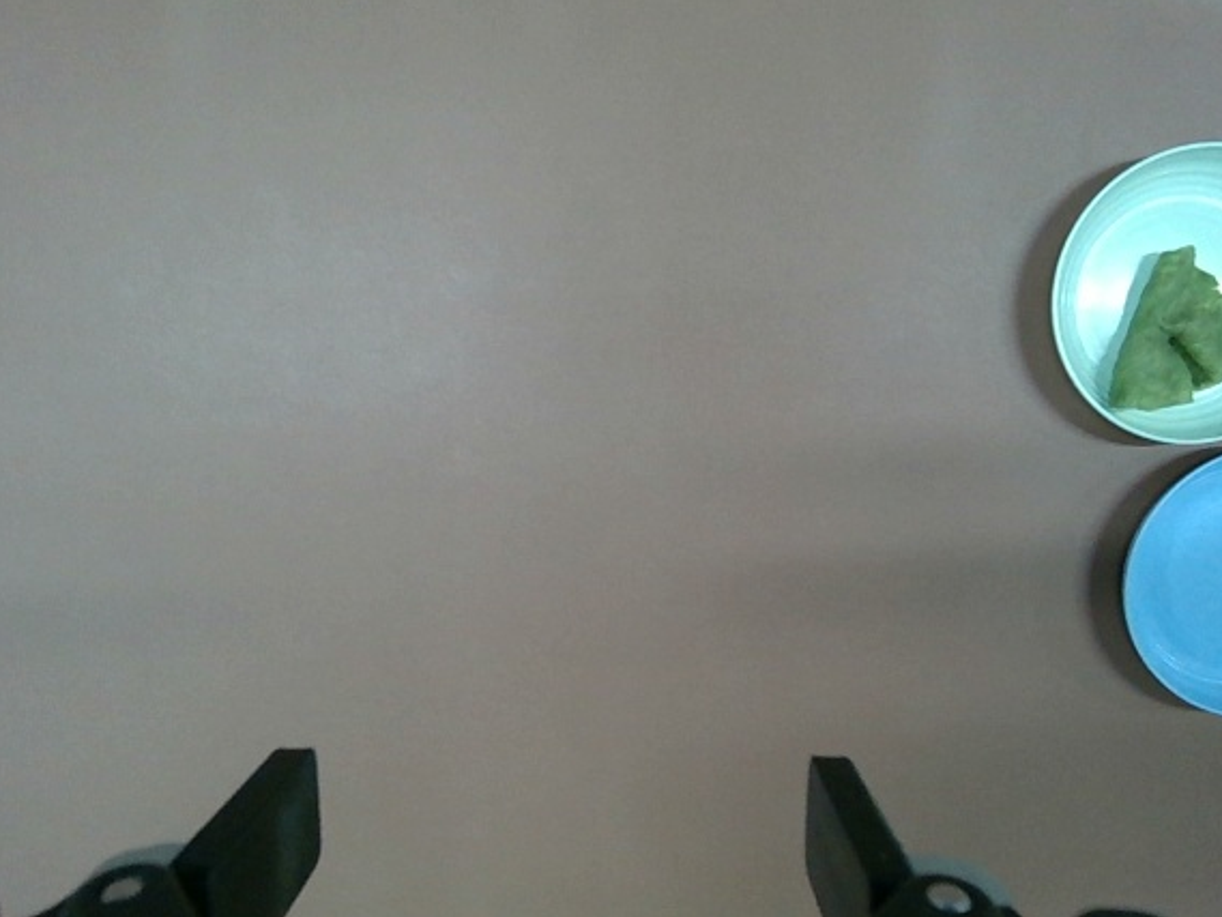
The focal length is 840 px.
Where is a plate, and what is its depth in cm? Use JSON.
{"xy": [1208, 589], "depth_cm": 59.9}
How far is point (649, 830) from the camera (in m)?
0.632
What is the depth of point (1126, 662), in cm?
61.3
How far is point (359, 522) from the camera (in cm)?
60.5
